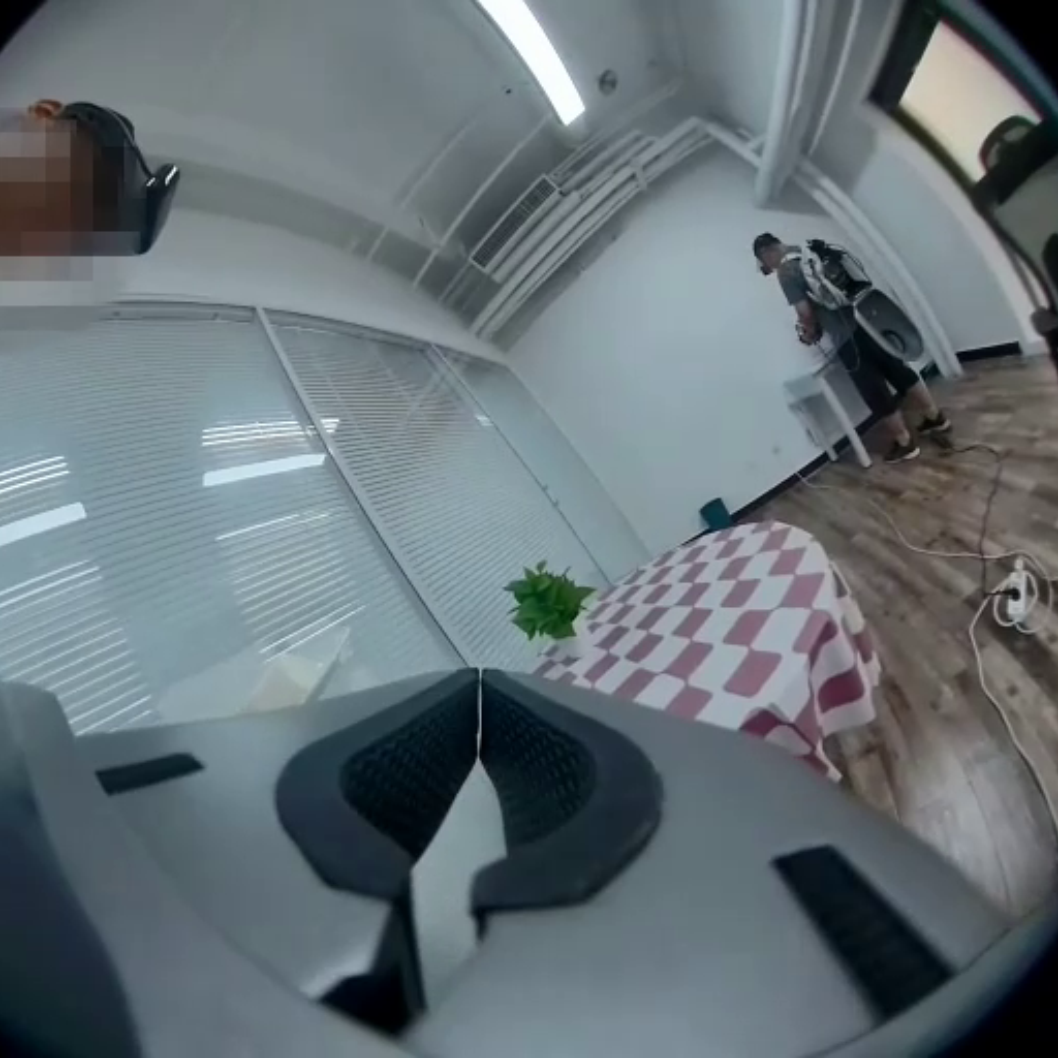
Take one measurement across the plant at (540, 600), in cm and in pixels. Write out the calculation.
True size ≈ 18.6 cm
Opposite edges: (507, 585), (576, 618)
Apparent size = √((576 - 507)² + (618 - 585)²) = 76 px
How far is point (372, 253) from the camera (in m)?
1.911
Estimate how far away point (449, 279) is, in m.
2.448
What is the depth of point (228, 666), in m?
0.441
